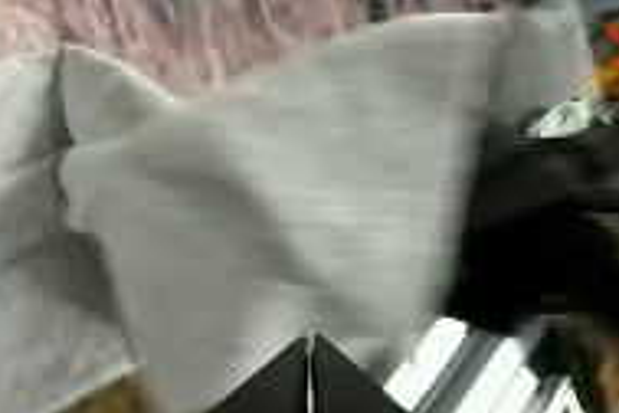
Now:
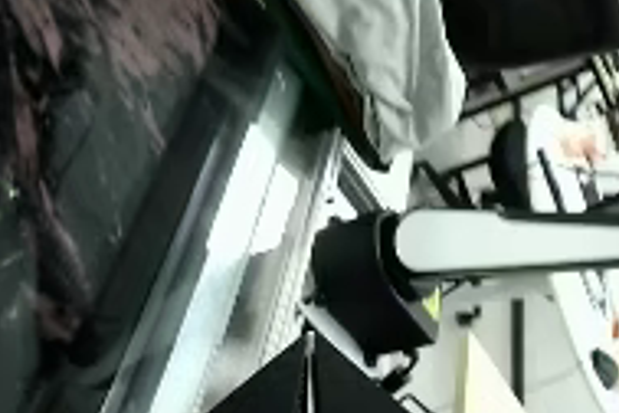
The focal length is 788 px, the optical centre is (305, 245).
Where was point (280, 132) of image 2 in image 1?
[513, 368]
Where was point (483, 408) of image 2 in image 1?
out of view
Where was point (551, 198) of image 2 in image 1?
out of view
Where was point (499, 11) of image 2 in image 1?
out of view
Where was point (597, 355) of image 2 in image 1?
out of view
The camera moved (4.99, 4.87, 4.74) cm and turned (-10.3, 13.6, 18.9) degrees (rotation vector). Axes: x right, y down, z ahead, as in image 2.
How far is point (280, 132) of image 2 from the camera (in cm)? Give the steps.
In image 1: (513, 368)
Lens distortion: small
Corrected for the turn = (513, 368) rotated by (10.3, -13.6, -18.9) degrees = (328, 185)
Shift in y = 185 - 132 = 53 px
Pixels from centre = 185 - 245 = -60 px
Depth = (focal length × move down - pixels from centre × move ahead) / shift = (788 × 4.87 - (-60) × 4.74) / 53 = (3837.56 - (-284.4)) / 53 = 4121.96 / 53 = 77.8 cm
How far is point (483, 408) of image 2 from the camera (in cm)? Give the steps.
In image 1: out of view, so can't triangulate
Depth by eye ≈ 95.8 cm
